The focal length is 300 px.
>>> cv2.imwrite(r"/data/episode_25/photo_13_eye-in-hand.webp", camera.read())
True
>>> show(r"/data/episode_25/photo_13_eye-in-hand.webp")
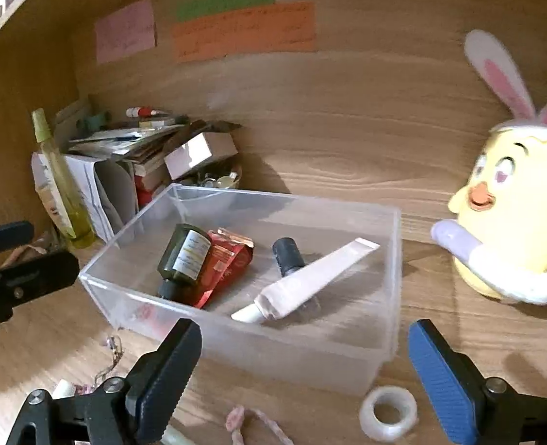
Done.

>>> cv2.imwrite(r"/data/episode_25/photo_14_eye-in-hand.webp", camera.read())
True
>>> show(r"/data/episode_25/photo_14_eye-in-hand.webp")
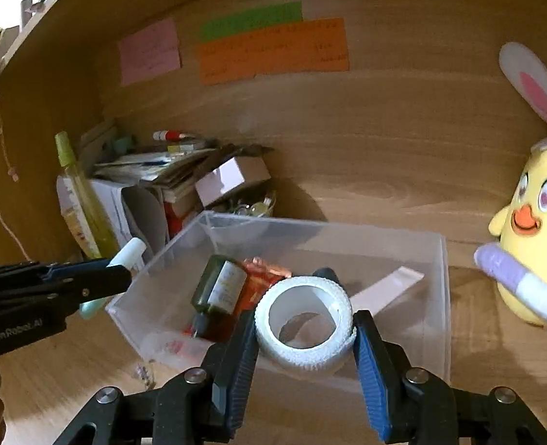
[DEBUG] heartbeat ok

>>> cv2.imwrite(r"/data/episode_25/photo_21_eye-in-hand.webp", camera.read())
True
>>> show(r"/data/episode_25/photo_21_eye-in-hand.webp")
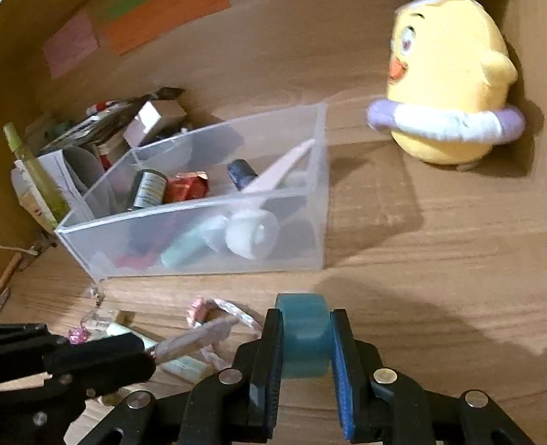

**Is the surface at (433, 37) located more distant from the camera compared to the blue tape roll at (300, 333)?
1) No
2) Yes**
2

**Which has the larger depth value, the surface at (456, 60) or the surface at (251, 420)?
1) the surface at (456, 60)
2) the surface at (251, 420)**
1

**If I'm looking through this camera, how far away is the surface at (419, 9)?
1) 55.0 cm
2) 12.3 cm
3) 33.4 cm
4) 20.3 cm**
4

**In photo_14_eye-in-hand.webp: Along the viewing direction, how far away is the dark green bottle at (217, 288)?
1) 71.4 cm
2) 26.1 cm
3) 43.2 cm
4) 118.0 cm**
2

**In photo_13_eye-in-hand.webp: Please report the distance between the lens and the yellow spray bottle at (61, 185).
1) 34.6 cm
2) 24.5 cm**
1

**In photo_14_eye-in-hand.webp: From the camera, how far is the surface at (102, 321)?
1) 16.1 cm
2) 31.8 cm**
2

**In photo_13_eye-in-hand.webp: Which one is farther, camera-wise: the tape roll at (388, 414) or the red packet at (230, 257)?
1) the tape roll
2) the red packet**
2

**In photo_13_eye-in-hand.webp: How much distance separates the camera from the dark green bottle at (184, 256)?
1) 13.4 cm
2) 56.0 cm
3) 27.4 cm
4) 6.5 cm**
3

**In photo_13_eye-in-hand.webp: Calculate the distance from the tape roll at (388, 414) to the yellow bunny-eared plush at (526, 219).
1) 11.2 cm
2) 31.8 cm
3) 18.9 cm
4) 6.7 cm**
3

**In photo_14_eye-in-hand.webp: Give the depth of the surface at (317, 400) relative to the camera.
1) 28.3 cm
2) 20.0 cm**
2

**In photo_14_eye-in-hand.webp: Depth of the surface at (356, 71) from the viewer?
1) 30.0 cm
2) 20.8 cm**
1

